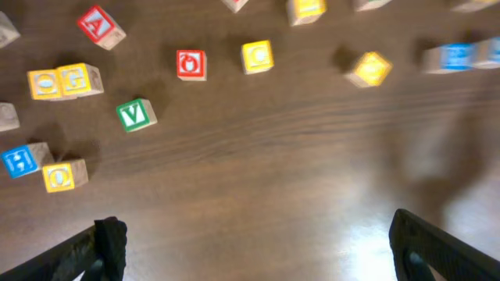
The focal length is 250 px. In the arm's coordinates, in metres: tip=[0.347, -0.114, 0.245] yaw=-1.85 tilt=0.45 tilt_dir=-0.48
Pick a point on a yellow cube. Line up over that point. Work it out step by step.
Yellow cube: pixel (255, 51)
Going straight down, the gripper lands at: (231, 163)
Offset right in the picture ≈ 0.026 m
Offset up in the picture ≈ 0.138 m
Picture right, in the arm's axes = (cos(yaw), sin(yaw)) = (cos(-1.85), sin(-1.85)) = (-0.276, -0.961)
Picture up, in the arm's axes = (-sin(yaw), cos(yaw)) = (0.961, -0.276)
Move = offset right × picture right + offset up × picture up = 0.026 × (-0.276, -0.961) + 0.138 × (0.961, -0.276) = (0.125, -0.063) m
Target = tip + move = (0.347, -0.114) + (0.125, -0.063) = (0.472, -0.177) m
Distance to move = √(0.125² + (-0.063)²) = 0.140 m
Lined up to begin with (within 0.02 m)? 0.140 ≥ 0.02, so no
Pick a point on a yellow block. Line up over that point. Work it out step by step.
Yellow block: pixel (58, 172)
Going straight down, the gripper lands at: (231, 163)
Offset right in the picture ≈ -0.203 m
Offset up in the picture ≈ -0.009 m
Picture right, in the arm's axes = (cos(yaw), sin(yaw)) = (cos(-1.85), sin(-1.85)) = (-0.276, -0.961)
Picture up, in the arm's axes = (-sin(yaw), cos(yaw)) = (0.961, -0.276)
Move = offset right × picture right + offset up × picture up = -0.203 × (-0.276, -0.961) + (-0.009) × (0.961, -0.276) = (0.047, 0.198) m
Target = tip + move = (0.347, -0.114) + (0.047, 0.198) = (0.394, 0.084) m
Distance to move = √(0.047² + 0.198²) = 0.204 m
Lined up to begin with (within 0.02 m)? 0.204 ≥ 0.02, so no
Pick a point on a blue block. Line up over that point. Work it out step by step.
Blue block: pixel (18, 158)
Going straight down, the gripper lands at: (231, 163)
Offset right in the picture ≈ -0.244 m
Offset up in the picture ≈ 0.007 m
Picture right, in the arm's axes = (cos(yaw), sin(yaw)) = (cos(-1.85), sin(-1.85)) = (-0.276, -0.961)
Picture up, in the arm's axes = (-sin(yaw), cos(yaw)) = (0.961, -0.276)
Move = offset right × picture right + offset up × picture up = -0.244 × (-0.276, -0.961) + 0.007 × (0.961, -0.276) = (0.074, 0.233) m
Target = tip + move = (0.347, -0.114) + (0.074, 0.233) = (0.421, 0.119) m
Distance to move = √(0.074² + 0.233²) = 0.244 m
Lined up to begin with (within 0.02 m)? 0.244 ≥ 0.02, so no
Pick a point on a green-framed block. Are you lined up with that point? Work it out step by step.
Green-framed block: pixel (136, 113)
Going straight down, the gripper lands at: (231, 163)
Offset right in the picture ≈ -0.115 m
Offset up in the picture ≈ 0.062 m
Picture right, in the arm's axes = (cos(yaw), sin(yaw)) = (cos(-1.85), sin(-1.85)) = (-0.276, -0.961)
Picture up, in the arm's axes = (-sin(yaw), cos(yaw)) = (0.961, -0.276)
Move = offset right × picture right + offset up × picture up = -0.115 × (-0.276, -0.961) + 0.062 × (0.961, -0.276) = (0.091, 0.093) m
Target = tip + move = (0.347, -0.114) + (0.091, 0.093) = (0.438, -0.021) m
Distance to move = √(0.091² + 0.093²) = 0.130 m
Lined up (within 0.02 m)? 0.130 ≥ 0.02, so no
